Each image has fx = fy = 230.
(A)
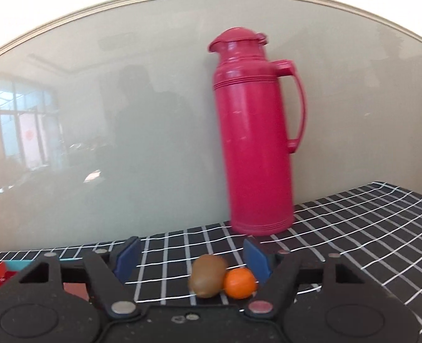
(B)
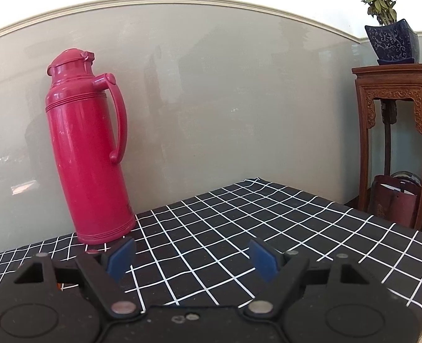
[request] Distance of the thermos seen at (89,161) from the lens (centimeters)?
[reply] 37.4 cm
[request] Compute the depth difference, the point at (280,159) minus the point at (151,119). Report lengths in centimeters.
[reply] 18.6 cm
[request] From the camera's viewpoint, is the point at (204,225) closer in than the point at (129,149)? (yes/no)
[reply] Yes
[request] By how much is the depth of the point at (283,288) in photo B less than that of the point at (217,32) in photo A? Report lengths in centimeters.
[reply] 39.0 cm
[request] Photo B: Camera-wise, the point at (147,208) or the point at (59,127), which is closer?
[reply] The point at (59,127)
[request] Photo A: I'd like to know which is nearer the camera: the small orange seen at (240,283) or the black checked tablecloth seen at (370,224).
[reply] The small orange
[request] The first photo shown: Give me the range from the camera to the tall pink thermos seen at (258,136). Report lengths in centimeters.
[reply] 38.5 cm
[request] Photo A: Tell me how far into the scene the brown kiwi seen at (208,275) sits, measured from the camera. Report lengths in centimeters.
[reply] 25.6 cm
